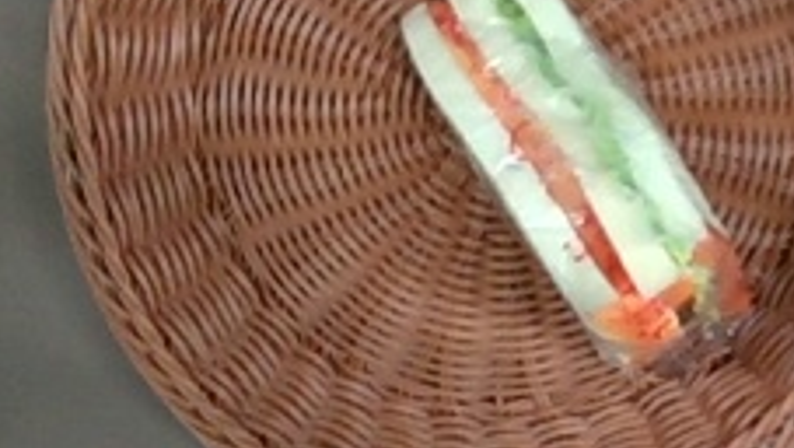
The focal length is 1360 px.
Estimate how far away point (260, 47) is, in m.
0.479
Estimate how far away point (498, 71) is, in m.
0.426
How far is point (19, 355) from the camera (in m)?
0.522
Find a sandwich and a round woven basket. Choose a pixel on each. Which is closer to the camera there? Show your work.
Sandwich: at (575, 159), depth ~ 39.7 cm
Round woven basket: at (243, 222), depth ~ 49.5 cm
Depths: 39.7 < 49.5
Closer: sandwich
